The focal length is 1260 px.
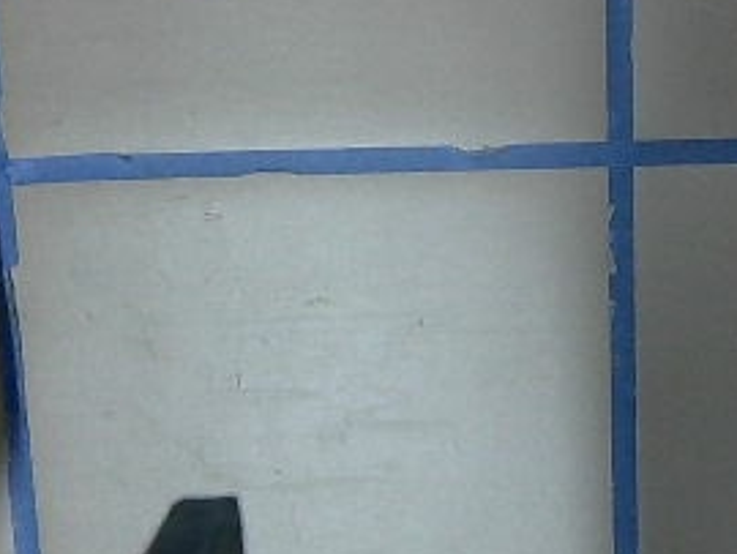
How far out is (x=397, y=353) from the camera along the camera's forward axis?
1.600 feet

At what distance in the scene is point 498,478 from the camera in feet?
1.603

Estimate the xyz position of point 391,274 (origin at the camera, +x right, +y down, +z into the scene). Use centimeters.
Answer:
(0.9, -0.1, 48.4)

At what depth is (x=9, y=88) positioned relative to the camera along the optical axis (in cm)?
49.5

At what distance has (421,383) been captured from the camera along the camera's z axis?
1.601 feet

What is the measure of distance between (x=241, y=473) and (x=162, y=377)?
0.048 meters

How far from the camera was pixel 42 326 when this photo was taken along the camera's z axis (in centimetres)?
50.5

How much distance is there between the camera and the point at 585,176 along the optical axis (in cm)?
46.9

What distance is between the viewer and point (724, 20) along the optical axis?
0.454 meters

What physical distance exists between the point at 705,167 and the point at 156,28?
213 mm

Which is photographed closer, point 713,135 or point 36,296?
point 713,135

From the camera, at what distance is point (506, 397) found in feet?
1.588

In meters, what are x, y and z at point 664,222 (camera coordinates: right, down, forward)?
(0.112, -0.020, 0.467)

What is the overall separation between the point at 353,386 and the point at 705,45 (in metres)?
0.186

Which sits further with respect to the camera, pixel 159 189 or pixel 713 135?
pixel 159 189

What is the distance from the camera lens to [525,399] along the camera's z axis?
48.3 centimetres

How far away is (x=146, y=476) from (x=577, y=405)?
0.556ft

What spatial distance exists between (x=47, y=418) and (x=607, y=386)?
21.7 cm

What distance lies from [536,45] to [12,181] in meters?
0.206

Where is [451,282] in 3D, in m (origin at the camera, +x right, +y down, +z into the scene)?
(0.032, 0.002, 0.481)
